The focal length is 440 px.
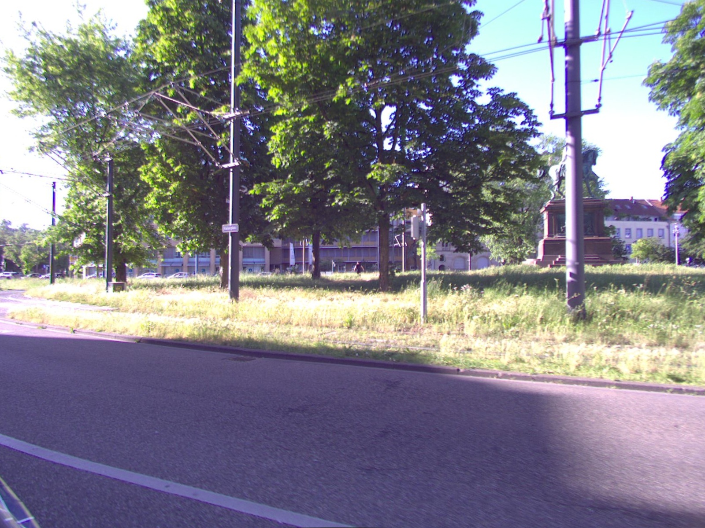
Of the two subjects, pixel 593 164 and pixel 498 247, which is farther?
pixel 498 247

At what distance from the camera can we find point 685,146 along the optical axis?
20.6 metres

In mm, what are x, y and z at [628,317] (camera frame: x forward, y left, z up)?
(10430, -6408, -1218)

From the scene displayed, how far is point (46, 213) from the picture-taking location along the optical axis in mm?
26434

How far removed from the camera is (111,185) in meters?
24.6

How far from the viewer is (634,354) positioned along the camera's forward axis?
25.3 ft

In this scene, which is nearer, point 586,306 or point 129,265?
point 586,306

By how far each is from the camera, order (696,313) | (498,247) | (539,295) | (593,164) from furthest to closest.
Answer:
(498,247), (593,164), (539,295), (696,313)

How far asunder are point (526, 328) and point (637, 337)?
2164 millimetres

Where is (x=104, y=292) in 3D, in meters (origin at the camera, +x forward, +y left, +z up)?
(21.50, 12.36, -1.40)

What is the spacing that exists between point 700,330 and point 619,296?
7.05 ft

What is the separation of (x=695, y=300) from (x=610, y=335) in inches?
108

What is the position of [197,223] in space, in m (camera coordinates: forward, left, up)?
(19.54, 6.98, 1.78)

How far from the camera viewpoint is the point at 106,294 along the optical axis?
20.4 meters

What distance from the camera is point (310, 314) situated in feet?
42.1

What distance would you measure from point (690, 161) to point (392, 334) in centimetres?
1856

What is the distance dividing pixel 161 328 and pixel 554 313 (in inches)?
372

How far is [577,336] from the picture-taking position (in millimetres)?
9673

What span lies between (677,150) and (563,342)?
17.1 meters

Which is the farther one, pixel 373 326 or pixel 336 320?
pixel 336 320

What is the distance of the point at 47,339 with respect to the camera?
984cm

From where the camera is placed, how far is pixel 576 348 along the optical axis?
27.5ft

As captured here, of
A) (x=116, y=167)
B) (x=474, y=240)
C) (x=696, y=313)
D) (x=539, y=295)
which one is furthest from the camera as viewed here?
(x=116, y=167)
